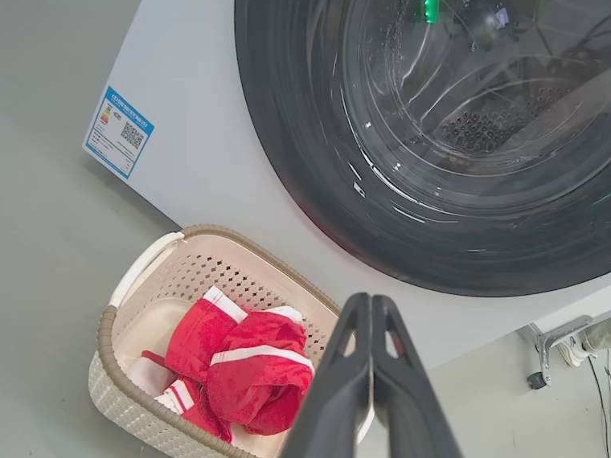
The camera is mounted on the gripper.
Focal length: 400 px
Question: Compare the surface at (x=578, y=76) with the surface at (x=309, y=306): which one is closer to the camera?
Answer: surface at (x=578, y=76)

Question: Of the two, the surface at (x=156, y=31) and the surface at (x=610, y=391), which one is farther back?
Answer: surface at (x=610, y=391)

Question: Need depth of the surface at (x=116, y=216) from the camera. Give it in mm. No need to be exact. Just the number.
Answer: 563

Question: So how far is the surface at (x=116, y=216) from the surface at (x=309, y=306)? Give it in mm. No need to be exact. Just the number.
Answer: 281

